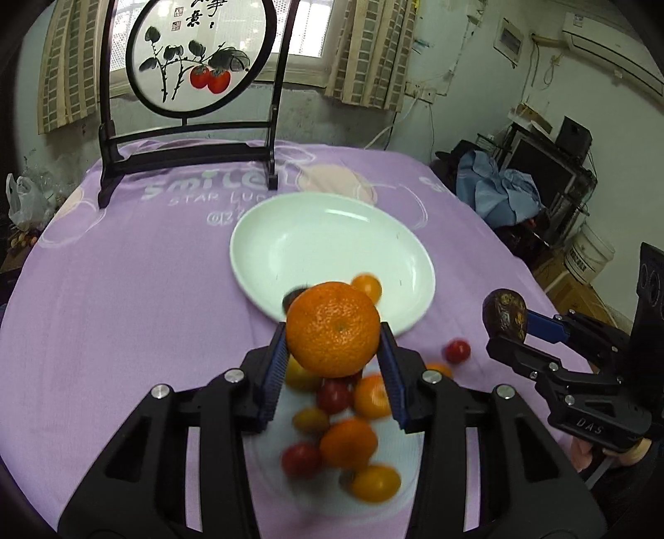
Input: What's the depth of the surface at (542, 336) in this frame? Round it. Write numbers in words.
Output: fourteen centimetres
Input: What's the depth of the surface at (504, 376) in this frame? Round it. Write numbers in words.
Output: twenty-four centimetres
Input: What's the depth of the surface at (436, 356) in this frame? Round it. Write numbers in words.
Output: twenty-six centimetres
